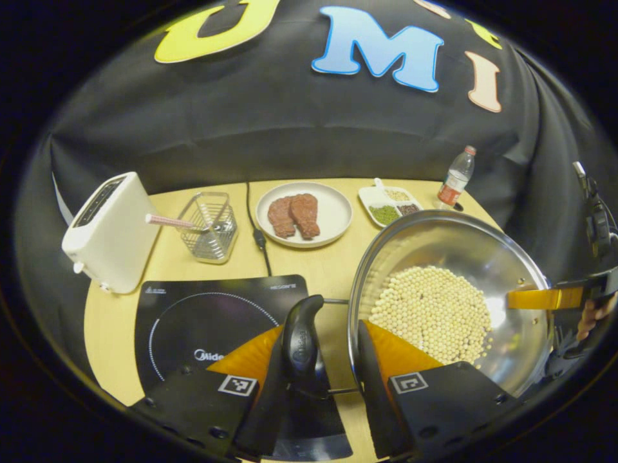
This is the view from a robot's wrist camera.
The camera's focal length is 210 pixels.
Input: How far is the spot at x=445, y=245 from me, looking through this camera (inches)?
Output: approximately 8.4 in
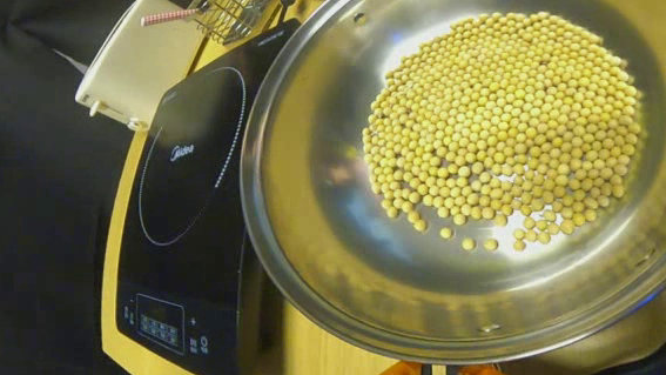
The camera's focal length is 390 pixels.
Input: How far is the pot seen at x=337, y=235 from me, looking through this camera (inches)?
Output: approximately 8.0 in
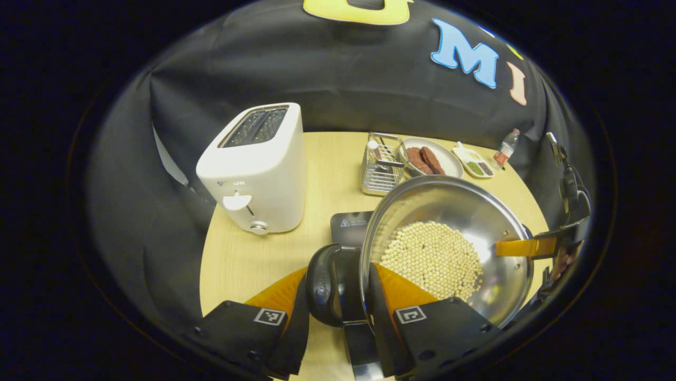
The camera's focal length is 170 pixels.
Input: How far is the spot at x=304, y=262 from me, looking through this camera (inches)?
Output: approximately 10.6 in
